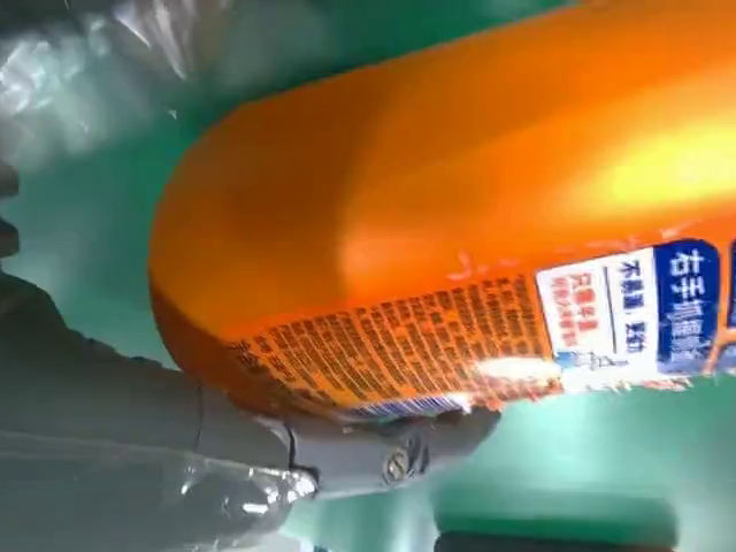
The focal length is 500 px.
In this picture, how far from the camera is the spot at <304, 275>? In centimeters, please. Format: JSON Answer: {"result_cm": 8.9}
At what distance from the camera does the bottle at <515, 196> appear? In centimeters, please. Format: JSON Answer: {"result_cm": 7.7}
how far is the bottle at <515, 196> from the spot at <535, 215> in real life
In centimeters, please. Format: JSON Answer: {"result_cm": 0.4}
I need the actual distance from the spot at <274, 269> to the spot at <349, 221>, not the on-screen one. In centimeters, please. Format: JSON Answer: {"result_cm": 1.7}
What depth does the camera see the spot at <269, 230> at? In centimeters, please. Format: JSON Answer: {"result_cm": 9.1}
